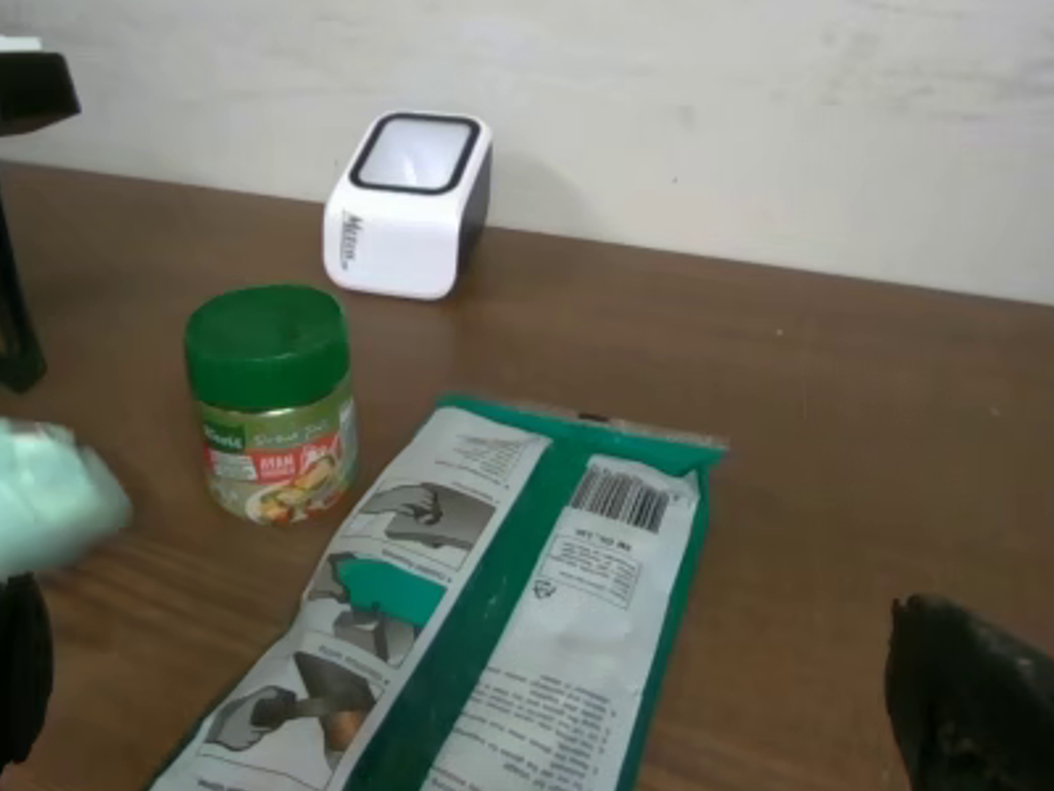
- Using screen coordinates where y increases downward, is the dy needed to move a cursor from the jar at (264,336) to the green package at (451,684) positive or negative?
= positive
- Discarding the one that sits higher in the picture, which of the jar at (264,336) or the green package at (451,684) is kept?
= the green package
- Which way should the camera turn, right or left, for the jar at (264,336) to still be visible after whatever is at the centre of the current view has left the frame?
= left
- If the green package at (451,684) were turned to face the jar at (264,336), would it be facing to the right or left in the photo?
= left
